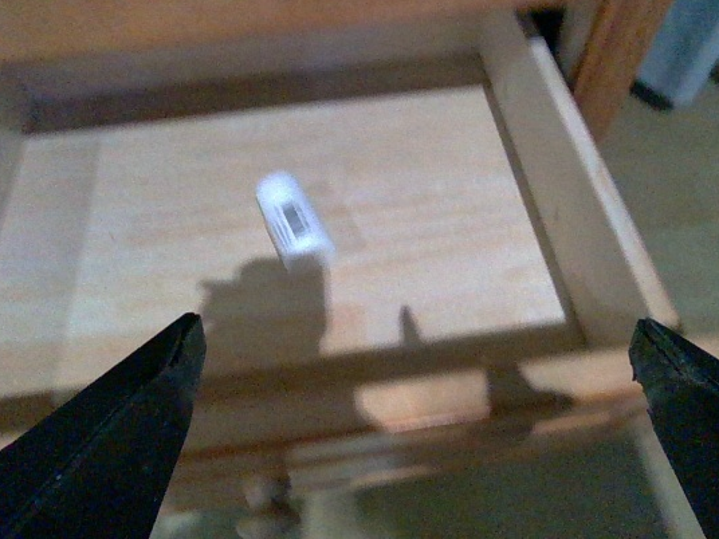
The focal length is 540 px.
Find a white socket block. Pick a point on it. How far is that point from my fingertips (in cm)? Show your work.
Where the fingertips would meet: at (414, 337), depth ~ 10.2 cm
White socket block: at (297, 231), depth ~ 29.7 cm
Forward = object depth - fingertip depth = 29.7 - 10.2 = 19.5 cm
Right of the fingertips ~ -4.8 cm
Down from the fingertips ~ -1.8 cm
Total distance = sqrt(forward**2 + right**2 + down**2) = sqrt(19.5**2 + (-4.8)**2 + (-1.8)**2) = 20.2 cm
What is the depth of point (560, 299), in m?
0.298
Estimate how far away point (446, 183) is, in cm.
34.9
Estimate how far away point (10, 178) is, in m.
0.352
